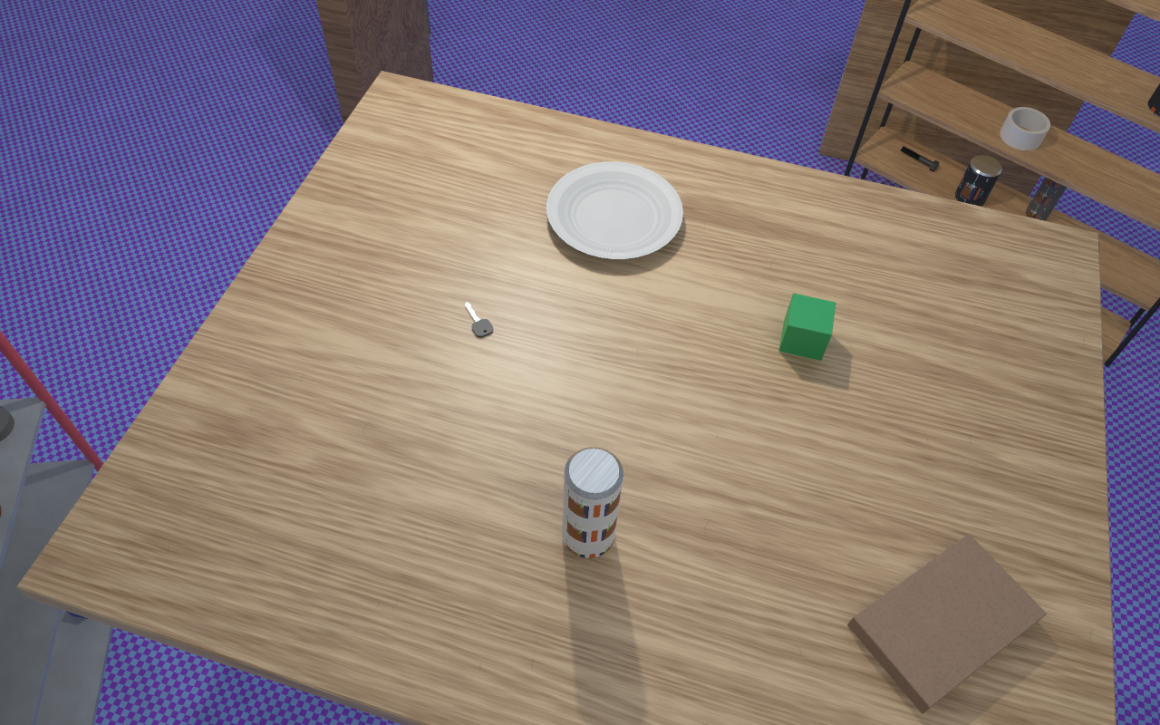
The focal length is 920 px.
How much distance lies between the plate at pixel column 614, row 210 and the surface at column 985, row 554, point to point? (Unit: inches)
23.5 inches
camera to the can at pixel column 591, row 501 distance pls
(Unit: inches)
32.1 inches
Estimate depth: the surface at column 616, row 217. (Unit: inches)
46.9 inches
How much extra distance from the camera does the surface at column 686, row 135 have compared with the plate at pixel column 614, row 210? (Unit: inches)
59.3 inches
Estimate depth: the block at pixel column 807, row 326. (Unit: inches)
40.8 inches
